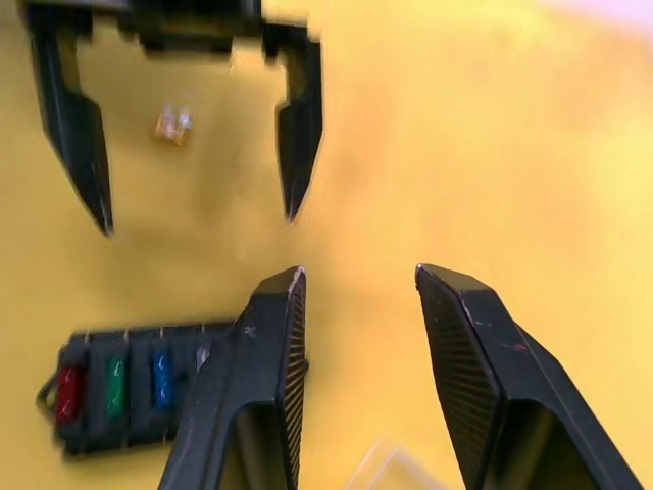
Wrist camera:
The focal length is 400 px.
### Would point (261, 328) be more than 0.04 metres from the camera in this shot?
yes

